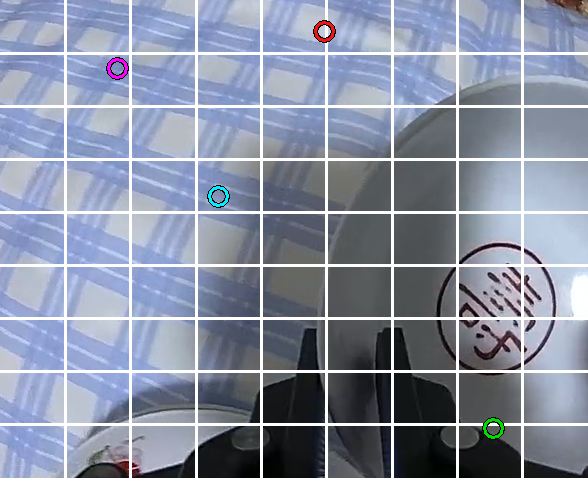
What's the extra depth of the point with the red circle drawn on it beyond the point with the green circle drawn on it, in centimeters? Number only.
17.0

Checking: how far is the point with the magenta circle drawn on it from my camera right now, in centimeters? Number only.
30.8

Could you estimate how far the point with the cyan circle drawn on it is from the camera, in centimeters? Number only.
27.2

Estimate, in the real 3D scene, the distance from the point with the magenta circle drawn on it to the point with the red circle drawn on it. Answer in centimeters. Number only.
14.5

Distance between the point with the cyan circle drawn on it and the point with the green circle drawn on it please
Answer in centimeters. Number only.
19.1

